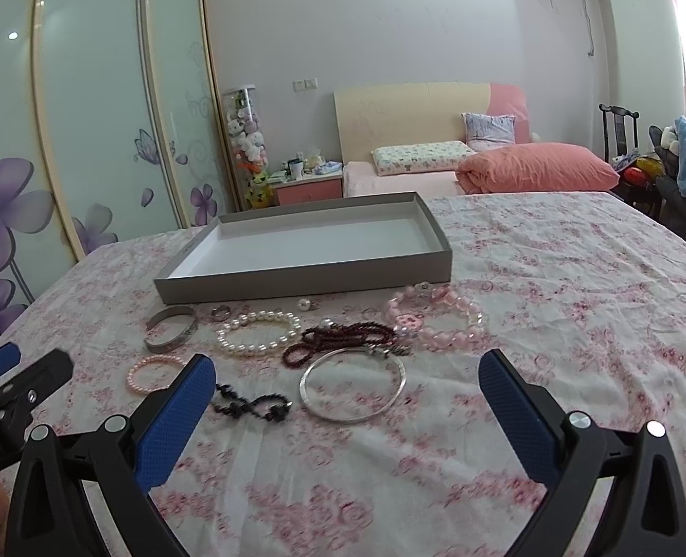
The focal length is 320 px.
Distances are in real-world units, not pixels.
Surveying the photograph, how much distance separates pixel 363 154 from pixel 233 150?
37.03 inches

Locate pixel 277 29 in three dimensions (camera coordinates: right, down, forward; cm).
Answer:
(-49.0, -181.1, 176.1)

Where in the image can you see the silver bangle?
(353, 384)

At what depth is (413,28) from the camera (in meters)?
1.74

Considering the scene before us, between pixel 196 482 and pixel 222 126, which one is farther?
pixel 222 126

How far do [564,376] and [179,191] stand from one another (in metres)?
1.83

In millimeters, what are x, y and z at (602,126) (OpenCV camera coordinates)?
(2427, -1387, 1956)

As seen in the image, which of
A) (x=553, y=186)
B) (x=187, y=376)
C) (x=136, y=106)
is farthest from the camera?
(x=136, y=106)

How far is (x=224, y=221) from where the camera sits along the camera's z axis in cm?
49.7

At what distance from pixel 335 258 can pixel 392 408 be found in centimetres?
21.6

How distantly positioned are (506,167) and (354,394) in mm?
1207

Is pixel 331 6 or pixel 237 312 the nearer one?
pixel 237 312

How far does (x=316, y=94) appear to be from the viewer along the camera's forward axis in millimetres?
2026

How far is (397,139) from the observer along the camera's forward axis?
82.81 inches

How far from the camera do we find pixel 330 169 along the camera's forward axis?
2076 millimetres

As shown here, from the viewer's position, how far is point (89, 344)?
27.8cm

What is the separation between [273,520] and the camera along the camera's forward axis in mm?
131

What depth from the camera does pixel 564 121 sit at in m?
1.99
